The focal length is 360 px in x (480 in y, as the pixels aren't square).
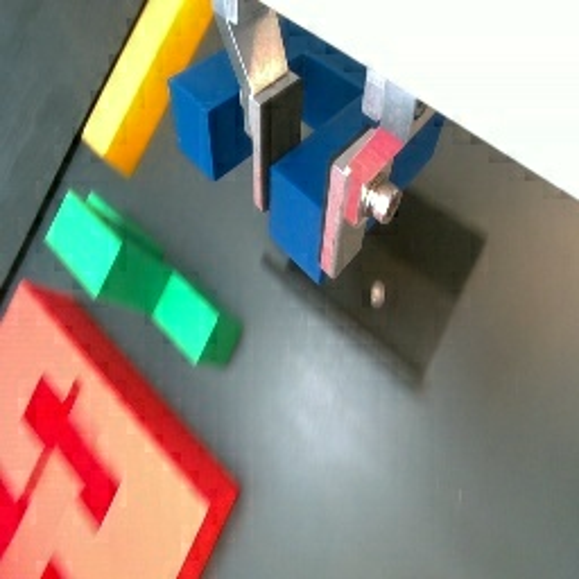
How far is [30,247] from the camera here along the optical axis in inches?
15.23

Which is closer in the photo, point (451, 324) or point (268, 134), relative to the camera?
point (268, 134)

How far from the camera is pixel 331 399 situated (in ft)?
0.88

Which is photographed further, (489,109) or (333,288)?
(333,288)

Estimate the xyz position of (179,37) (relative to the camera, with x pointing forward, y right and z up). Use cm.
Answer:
(34.0, -9.9, 18.5)

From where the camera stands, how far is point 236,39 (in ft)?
0.39

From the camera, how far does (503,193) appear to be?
25.4cm

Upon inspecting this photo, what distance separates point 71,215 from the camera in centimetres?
23.9

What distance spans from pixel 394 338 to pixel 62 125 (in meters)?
0.38

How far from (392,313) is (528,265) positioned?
0.09 metres

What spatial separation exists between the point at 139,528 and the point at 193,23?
33.7 cm

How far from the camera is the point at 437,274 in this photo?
0.812 feet

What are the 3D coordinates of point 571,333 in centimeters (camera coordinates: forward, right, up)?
(22.9, 18.8, -2.0)

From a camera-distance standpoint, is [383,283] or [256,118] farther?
[383,283]

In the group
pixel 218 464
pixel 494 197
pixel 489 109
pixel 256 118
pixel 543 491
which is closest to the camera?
pixel 489 109

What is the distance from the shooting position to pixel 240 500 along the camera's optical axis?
10.88 inches

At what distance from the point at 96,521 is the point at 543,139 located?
0.992 ft

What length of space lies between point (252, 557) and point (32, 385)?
20.5cm

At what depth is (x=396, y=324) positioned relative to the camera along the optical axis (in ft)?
0.84

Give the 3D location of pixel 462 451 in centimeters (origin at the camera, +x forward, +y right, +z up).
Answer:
(23.7, 12.1, -8.1)

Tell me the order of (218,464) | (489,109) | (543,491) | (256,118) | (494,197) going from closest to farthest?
1. (489,109)
2. (256,118)
3. (543,491)
4. (494,197)
5. (218,464)

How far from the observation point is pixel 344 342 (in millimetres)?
271

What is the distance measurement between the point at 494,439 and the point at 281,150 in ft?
0.66
